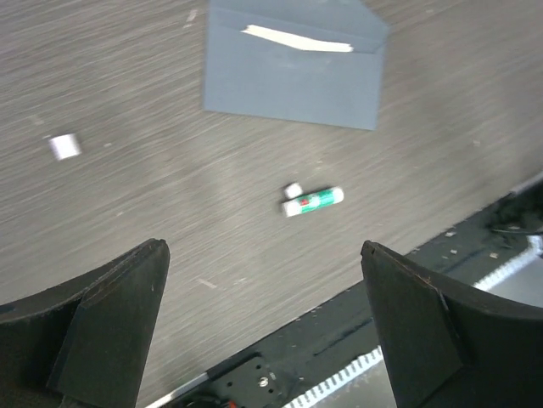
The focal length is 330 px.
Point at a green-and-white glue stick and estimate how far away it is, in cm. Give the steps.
Position in the image: (306, 203)
Edges: (283, 209), (343, 193)
Apparent size = sqrt((343 - 283)^2 + (209 - 193)^2) = 62 px
Physical size: about 7.9 cm
Depth = focal length * physical size / apparent size = 330 * 7.9 / 62 = 42.0 cm
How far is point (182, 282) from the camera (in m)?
0.385
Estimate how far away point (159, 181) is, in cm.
36.4
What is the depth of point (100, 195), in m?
0.349
